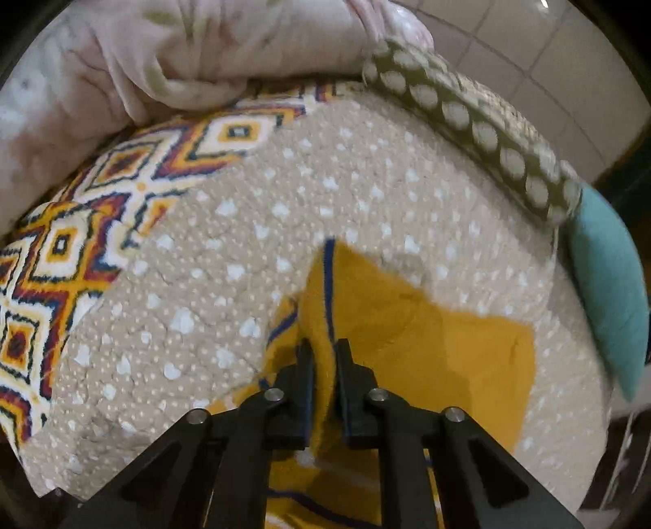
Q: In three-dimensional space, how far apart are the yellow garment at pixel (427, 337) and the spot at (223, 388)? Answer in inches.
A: 5.7 inches
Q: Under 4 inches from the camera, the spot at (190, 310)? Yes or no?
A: no
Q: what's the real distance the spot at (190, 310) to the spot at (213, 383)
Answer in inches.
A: 2.0 inches
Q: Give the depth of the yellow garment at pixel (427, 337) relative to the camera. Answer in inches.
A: 6.5 inches
